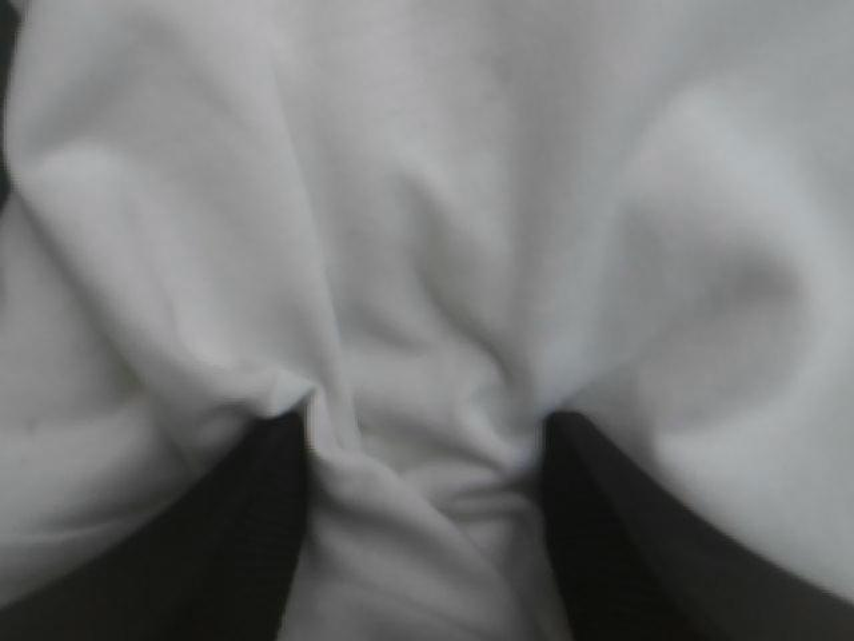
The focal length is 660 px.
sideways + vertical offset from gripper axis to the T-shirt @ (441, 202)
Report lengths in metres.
right 0.002 metres; up 0.046 metres

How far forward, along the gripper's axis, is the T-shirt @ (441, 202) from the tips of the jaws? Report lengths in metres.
0.010 metres

